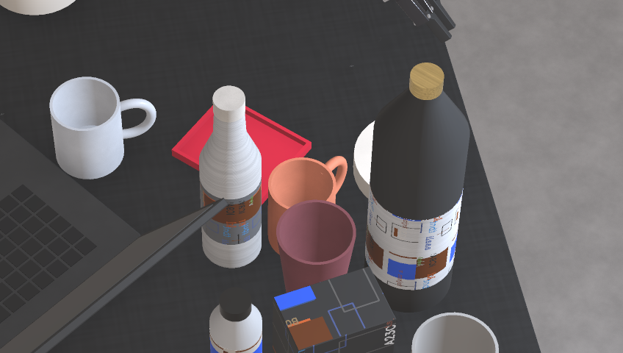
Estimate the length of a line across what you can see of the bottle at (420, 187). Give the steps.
Real size: about 8.7 cm
Edges: (369, 184), (462, 190)
Apparent size = sqrt((462 - 369)^2 + (190 - 184)^2) = 93 px
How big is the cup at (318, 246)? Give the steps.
Real size: about 8.0 cm
Edges: (310, 200), (324, 280)
Apparent size = sqrt((324 - 310)^2 + (280 - 200)^2) = 81 px
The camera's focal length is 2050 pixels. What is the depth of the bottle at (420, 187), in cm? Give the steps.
Depth = focal length * real size / apparent size = 2050 * 8.7 / 93 = 191.8 cm
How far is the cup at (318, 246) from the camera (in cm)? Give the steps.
Depth = focal length * real size / apparent size = 2050 * 8.0 / 81 = 202.5 cm
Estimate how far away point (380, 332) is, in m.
1.851
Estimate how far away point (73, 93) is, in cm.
211.1
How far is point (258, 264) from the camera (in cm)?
205.9
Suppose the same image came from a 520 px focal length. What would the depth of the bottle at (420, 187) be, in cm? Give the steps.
Depth = focal length * real size / apparent size = 520 * 8.7 / 93 = 48.6 cm
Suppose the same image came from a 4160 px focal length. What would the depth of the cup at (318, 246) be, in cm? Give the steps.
Depth = focal length * real size / apparent size = 4160 * 8.0 / 81 = 410.9 cm
